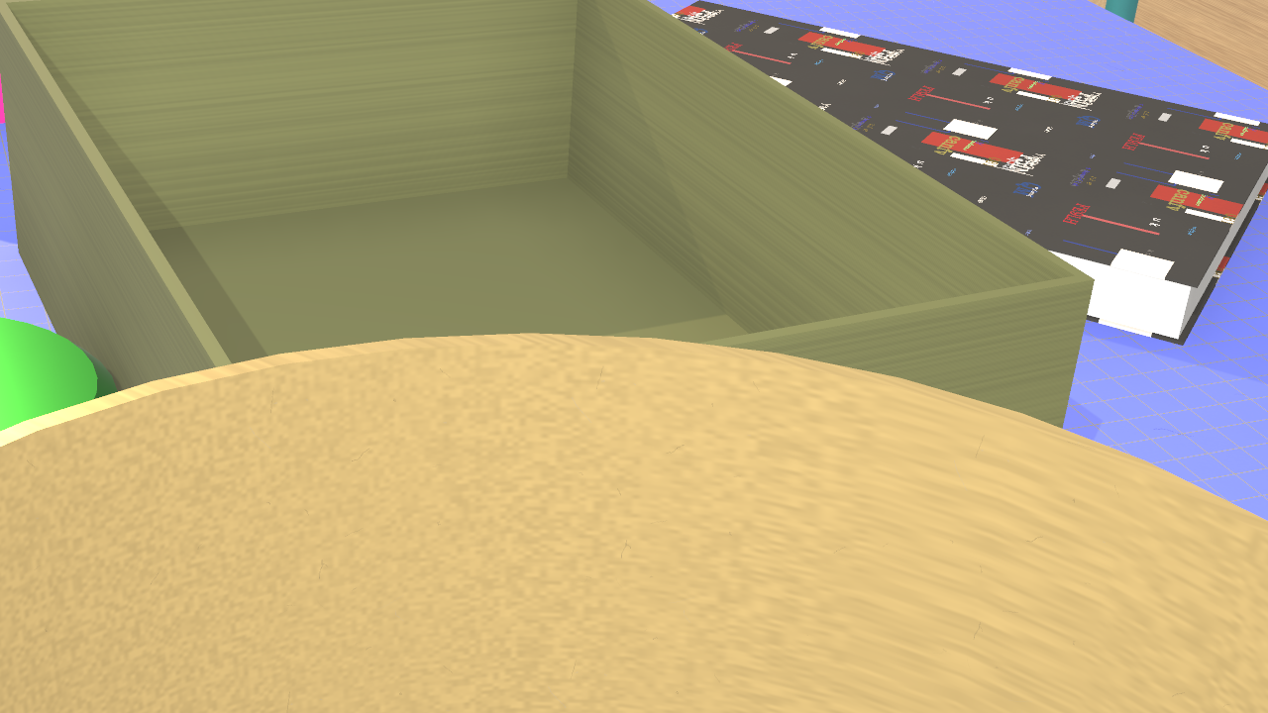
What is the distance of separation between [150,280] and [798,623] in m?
0.16

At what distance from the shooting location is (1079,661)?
238mm

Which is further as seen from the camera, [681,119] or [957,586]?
[681,119]

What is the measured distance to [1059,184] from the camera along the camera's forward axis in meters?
0.57

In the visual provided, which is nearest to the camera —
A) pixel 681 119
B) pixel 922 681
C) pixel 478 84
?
pixel 922 681

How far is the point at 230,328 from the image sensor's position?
1.569ft

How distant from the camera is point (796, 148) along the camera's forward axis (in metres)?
0.46

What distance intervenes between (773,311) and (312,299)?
5.14 inches

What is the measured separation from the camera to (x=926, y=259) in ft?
1.37

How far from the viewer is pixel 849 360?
0.35 metres

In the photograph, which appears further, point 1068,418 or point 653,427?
point 1068,418

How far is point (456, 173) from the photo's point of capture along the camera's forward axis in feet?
1.87

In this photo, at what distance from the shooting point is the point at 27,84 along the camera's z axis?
0.45 meters

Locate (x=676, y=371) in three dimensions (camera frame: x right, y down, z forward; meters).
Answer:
(0.006, 0.002, 0.245)

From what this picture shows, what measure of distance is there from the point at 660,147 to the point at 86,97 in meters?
0.17

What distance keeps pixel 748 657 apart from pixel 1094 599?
5.5 centimetres

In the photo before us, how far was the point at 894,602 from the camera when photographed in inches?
9.92

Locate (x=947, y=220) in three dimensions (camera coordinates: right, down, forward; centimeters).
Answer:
(7.3, -3.2, 40.7)

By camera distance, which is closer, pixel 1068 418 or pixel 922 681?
pixel 922 681

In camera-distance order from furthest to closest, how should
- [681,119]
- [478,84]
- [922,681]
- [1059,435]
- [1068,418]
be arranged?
[478,84]
[681,119]
[1068,418]
[922,681]
[1059,435]

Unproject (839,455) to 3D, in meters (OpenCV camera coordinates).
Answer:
(0.029, 0.014, 0.246)

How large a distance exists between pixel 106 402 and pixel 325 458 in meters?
0.03

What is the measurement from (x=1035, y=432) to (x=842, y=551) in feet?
0.12
